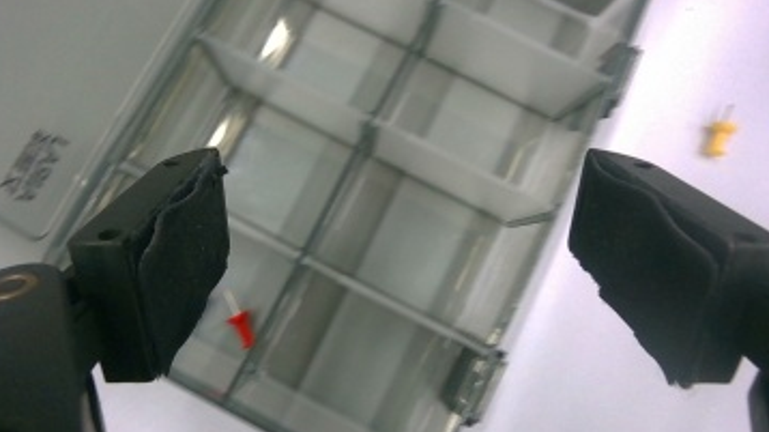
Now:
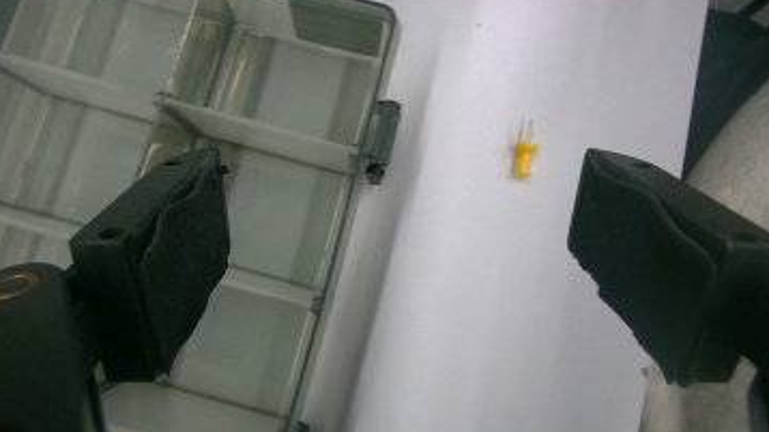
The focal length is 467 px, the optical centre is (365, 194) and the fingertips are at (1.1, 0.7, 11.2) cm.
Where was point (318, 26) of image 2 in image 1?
out of view
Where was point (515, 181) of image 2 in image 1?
[703, 158]
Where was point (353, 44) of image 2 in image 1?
out of view
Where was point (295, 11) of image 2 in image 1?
out of view
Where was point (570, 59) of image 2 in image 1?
out of view
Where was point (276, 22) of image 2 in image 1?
out of view
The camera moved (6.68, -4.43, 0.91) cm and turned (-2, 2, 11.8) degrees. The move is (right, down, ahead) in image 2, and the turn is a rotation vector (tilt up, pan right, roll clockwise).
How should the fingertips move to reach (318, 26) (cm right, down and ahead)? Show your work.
Match in image 1: out of view, so can't triangulate
Estimated depth ~ 17.2 cm
Right of the camera = (x - centre x) * depth / focal length = (318 - 365) * 17.2 / 467 = -1.7 cm
Down from the camera = (y - centre y) * depth / focal length = (26 - 194) * 17.2 / 467 = -6.2 cm
From the fingertips = (right, down, depth) - fingertips = (-1.7, -6.2, 17.2) - (1.1, 0.7, 11.2) = (-2.8, -6.9, 6.0) cm
Would the fingertips close on that exact spot? no
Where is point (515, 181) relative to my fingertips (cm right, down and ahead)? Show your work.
Match in image 1: (703, 158)
Lens distortion: small
Corrected for the turn = (703, 158) rotated by (2, -2, -11.8) degrees = (665, 77)
Parallax in x = 665 - 515 = 150 px
Pixels from centre = 665 - 365 = 300 px
Depth = (focal length * move right - pixels from centre * move ahead) / parallax = (467 * 6.68 - 300 * 0.91) / 150 = (3119.56 - 273) / 150 = 2846.56 / 150 = 19.0 cm
Right of the camera = (x - centre x) * depth / focal length = (515 - 365) * 19.0 / 467 = 6.1 cm
Down from the camera = (y - centre y) * depth / focal length = (181 - 194) * 19.0 / 467 = -0.5 cm
From the fingertips = (right, down, depth) - fingertips = (6.1, -0.5, 19.0) - (1.1, 0.7, 11.2) = (5.0, -1.2, 7.8) cm
Would the fingertips close on that exact spot? no
